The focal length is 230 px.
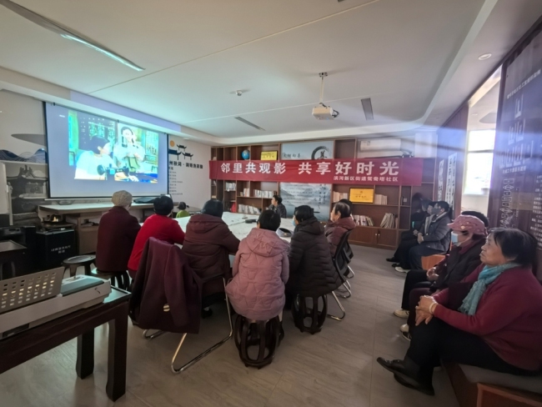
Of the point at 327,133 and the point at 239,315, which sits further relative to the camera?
the point at 327,133

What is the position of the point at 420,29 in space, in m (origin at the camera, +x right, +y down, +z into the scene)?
(1.28, -1.48, 1.96)

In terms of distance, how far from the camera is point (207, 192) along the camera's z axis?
7.20 meters

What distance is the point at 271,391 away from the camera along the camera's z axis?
151 cm

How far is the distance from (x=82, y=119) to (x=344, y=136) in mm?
5226

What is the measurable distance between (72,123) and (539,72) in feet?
19.3

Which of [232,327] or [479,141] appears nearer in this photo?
[232,327]

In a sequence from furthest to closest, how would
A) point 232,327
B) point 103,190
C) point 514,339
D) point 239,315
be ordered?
point 103,190 → point 232,327 → point 239,315 → point 514,339

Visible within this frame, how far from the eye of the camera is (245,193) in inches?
268

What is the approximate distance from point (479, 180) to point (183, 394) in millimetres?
4941

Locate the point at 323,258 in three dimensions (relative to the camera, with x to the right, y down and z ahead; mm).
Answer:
(454, 476, 2000)

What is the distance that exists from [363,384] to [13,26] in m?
4.16

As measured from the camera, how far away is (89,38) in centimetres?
225

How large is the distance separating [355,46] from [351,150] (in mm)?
3556

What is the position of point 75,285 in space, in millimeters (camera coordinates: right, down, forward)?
(-978, 411, 1148)

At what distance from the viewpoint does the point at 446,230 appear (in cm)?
324

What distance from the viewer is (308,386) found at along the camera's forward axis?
5.11 ft

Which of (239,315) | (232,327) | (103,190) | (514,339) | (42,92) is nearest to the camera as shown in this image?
(514,339)

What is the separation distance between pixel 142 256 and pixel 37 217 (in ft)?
11.7

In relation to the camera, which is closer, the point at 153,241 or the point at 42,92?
the point at 153,241

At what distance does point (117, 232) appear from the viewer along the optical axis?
2.20 meters

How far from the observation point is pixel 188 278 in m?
1.57

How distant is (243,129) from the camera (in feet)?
18.7
